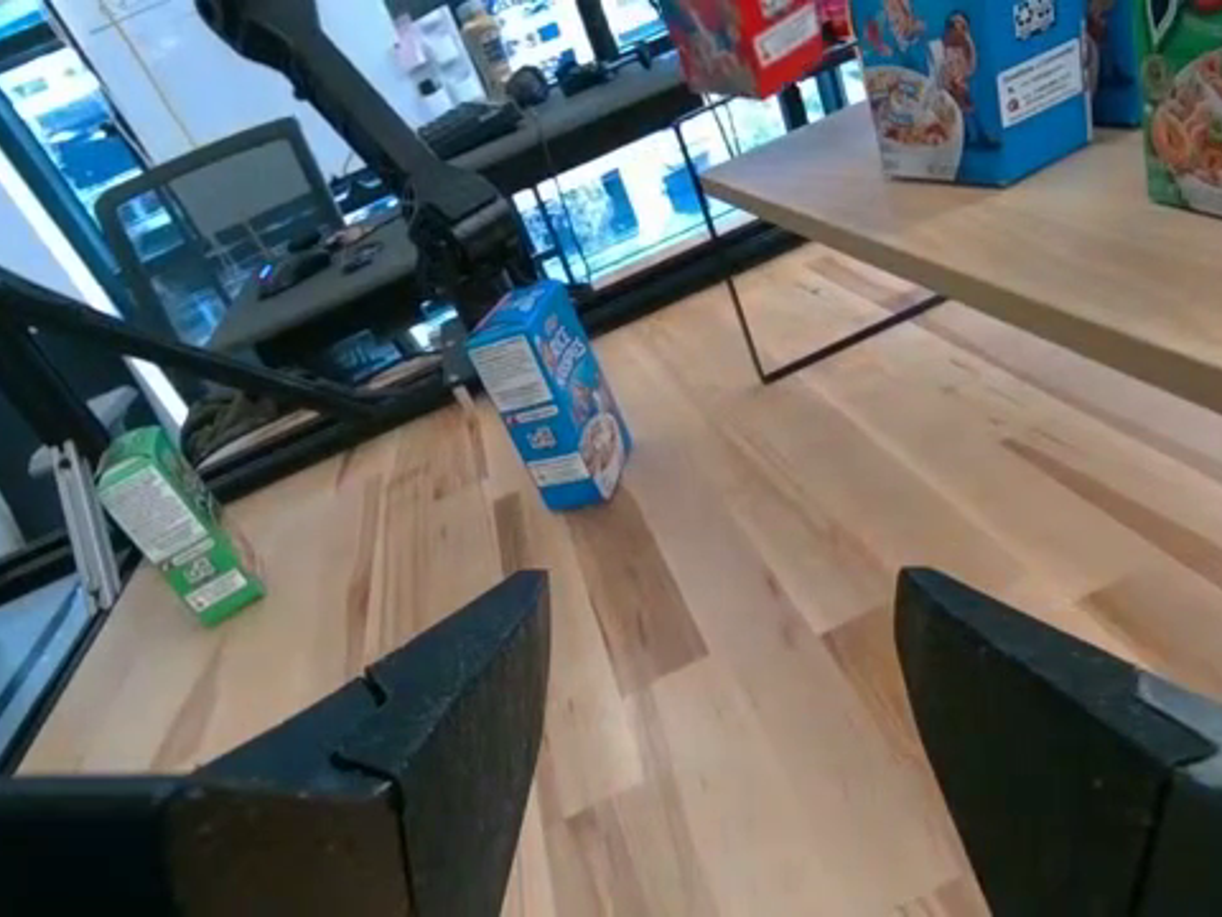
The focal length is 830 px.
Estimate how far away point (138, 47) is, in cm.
301.5
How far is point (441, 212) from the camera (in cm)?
66.7
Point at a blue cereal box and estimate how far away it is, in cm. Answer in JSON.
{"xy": [533, 360], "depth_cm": 46.2}
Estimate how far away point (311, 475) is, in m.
0.736
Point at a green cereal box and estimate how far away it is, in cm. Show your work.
Position in the image: (156, 495)
Edges: (112, 441), (243, 608)
Size in pixels = √((243 - 112)² + (608 - 441)²) = 212 px
Actual size ≈ 13.6 cm
Distance = focal length × actual size / size in pixels = 830 × 13.6 / 212 = 53.2 cm
